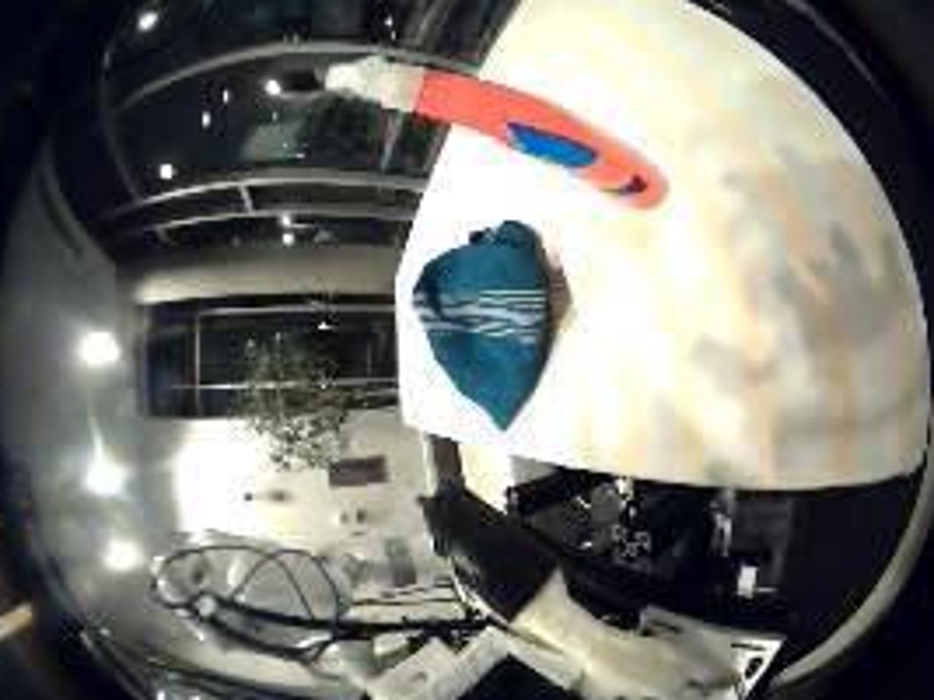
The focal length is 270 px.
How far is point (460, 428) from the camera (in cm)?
64.7
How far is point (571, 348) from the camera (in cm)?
31.0
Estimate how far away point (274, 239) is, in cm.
268.0
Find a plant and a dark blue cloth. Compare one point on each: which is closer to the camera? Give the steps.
Plant: pixel (292, 404), depth ~ 196.9 cm
Dark blue cloth: pixel (480, 295), depth ~ 33.9 cm
Comparison: 33.9 < 196.9
Closer: dark blue cloth
